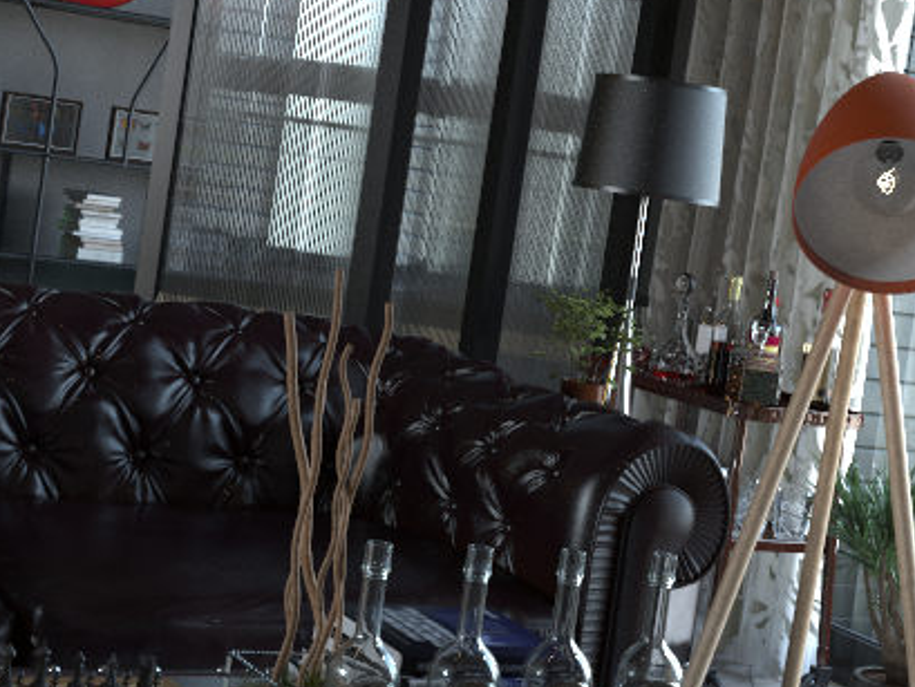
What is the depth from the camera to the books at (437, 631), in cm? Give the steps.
Edges: (381, 633), (542, 641)
Actual size across the line of sight ≈ 21.5 cm
Size in pixels = √((542 − 381)² + (641 − 633)²) = 161 px
Focal length ≈ 1980 px
Distance = focal length × actual size ÷ size in pixels = 1980 × 21.5 ÷ 161 = 264.4 cm
